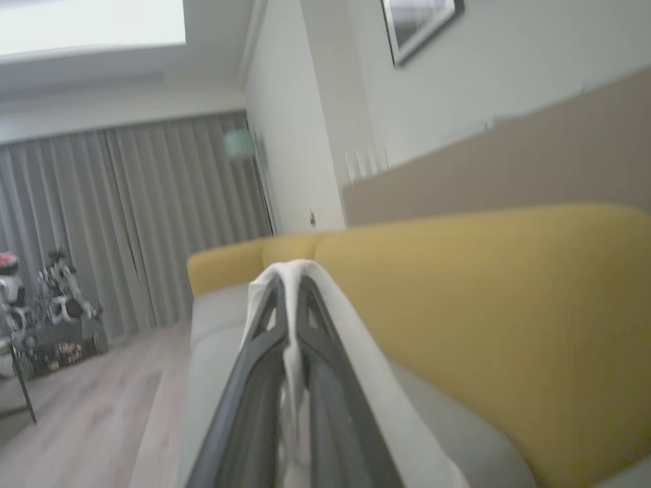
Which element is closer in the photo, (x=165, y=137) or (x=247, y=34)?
(x=247, y=34)

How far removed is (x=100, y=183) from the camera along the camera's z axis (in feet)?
10.077

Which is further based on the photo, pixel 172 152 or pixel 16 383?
pixel 172 152

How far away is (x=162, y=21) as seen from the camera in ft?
7.680

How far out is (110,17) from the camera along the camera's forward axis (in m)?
2.194

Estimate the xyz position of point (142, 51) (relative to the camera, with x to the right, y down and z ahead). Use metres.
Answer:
(-1.522, -1.616, 2.649)

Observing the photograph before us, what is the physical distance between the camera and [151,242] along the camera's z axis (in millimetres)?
3214

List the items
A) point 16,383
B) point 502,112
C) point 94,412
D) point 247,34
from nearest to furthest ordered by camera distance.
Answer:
point 502,112
point 94,412
point 16,383
point 247,34

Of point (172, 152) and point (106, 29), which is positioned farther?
point (172, 152)

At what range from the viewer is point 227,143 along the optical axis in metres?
3.012

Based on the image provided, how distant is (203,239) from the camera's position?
339.4cm

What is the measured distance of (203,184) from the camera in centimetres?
342.0

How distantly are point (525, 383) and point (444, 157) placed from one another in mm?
736

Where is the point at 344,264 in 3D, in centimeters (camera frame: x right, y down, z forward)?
(6.4, 7.4, 118.3)

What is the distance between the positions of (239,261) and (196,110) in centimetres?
181.9

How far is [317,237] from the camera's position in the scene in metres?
1.659

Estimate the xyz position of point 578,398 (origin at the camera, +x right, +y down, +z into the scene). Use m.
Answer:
(0.378, 0.231, 0.510)

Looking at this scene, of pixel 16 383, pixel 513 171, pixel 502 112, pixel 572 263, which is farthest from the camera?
pixel 16 383

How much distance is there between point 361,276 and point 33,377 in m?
2.778

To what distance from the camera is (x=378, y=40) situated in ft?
5.547

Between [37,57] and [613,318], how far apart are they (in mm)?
3587

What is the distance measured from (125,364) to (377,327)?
2.102 m

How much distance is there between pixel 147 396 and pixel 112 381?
487mm
